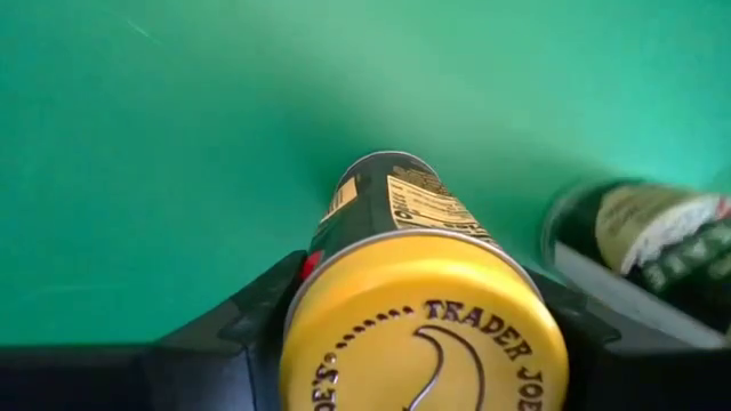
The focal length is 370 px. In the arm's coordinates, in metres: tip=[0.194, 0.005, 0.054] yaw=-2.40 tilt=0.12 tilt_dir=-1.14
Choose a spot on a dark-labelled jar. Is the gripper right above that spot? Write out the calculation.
Dark-labelled jar: at (640, 244)
Where the gripper would land: (399, 267)
Offset right in the image ~ 0.092 m
Offset up in the image ~ -0.002 m
Image right, in the arm's axes = (cos(yaw), sin(yaw)) = (cos(-2.40), sin(-2.40)) = (-0.737, -0.675)
Image up, in the arm's axes = (-sin(yaw), cos(yaw)) = (0.675, -0.737)
Move = offset right * image right + offset up * image up = 0.092 * (-0.737, -0.675) + (-0.002) * (0.675, -0.737) = (-0.069, -0.061) m
New position = tip + move = (0.194, 0.005) + (-0.069, -0.061) = (0.125, -0.056) m
Length of the move = sqrt((-0.069)**2 + (-0.061)**2) = 0.092 m
Lined up (within 0.02 m)? 0.092 >= 0.02, so no
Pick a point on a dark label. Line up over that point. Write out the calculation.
Dark label: at (371, 209)
Where the gripper would land: (399, 267)
Offset right in the image ~ -0.010 m
Offset up in the image ~ 0.024 m
Image right, in the arm's axes = (cos(yaw), sin(yaw)) = (cos(-2.40), sin(-2.40)) = (-0.737, -0.675)
Image up, in the arm's axes = (-sin(yaw), cos(yaw)) = (0.675, -0.737)
Move = offset right * image right + offset up * image up = -0.010 * (-0.737, -0.675) + 0.024 * (0.675, -0.737) = (0.024, -0.011) m
New position = tip + move = (0.194, 0.005) + (0.024, -0.011) = (0.218, -0.006) m
Length of the move = sqrt(0.024**2 + (-0.011)**2) = 0.026 m
Lined up to begin with (within 0.02 m)? 0.026 >= 0.02, so no
